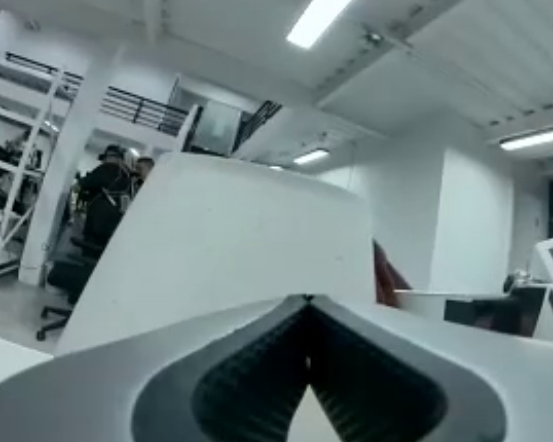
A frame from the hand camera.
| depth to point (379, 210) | 3.848 meters |
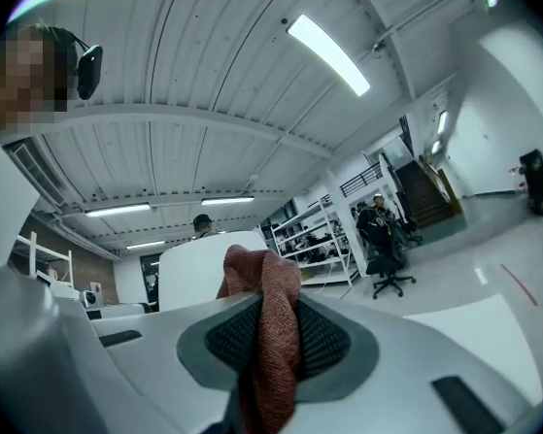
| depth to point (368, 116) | 2.155 meters |
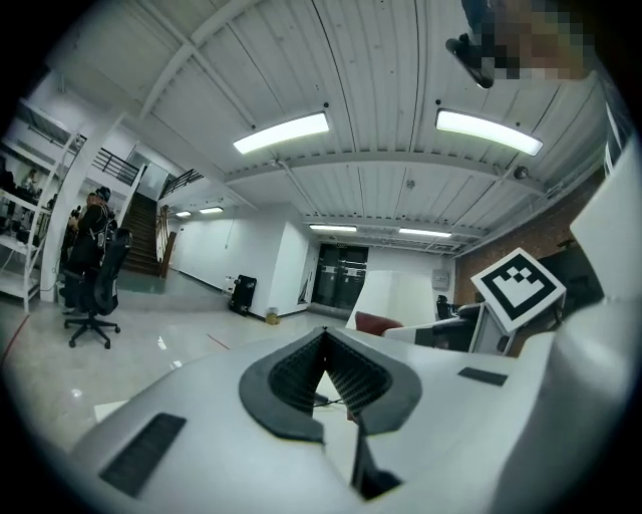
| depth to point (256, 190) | 3.144 meters |
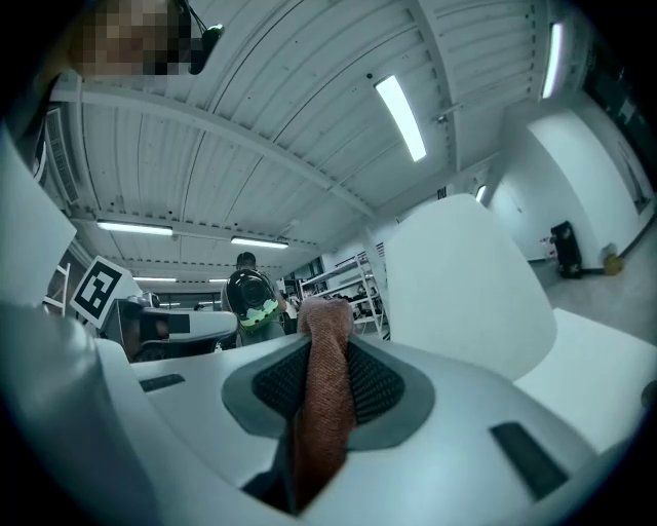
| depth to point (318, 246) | 4.544 meters |
